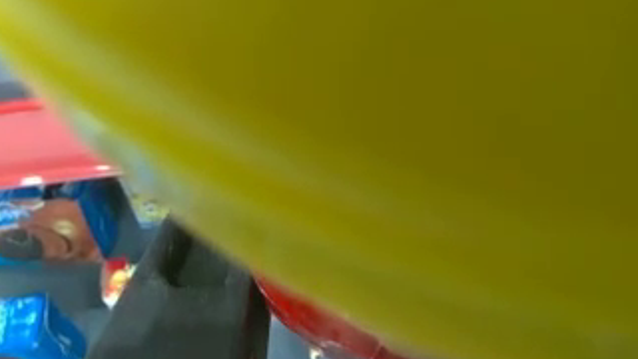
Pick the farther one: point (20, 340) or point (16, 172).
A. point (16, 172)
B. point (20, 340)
B. point (20, 340)
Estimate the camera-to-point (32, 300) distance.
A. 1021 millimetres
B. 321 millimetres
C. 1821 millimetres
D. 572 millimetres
D. 572 millimetres
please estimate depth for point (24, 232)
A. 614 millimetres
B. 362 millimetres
A. 614 millimetres
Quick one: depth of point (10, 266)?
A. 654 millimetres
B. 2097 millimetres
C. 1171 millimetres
A. 654 millimetres
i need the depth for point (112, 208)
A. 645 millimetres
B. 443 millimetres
A. 645 millimetres
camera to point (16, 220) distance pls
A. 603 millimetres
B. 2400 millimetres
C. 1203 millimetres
A. 603 millimetres
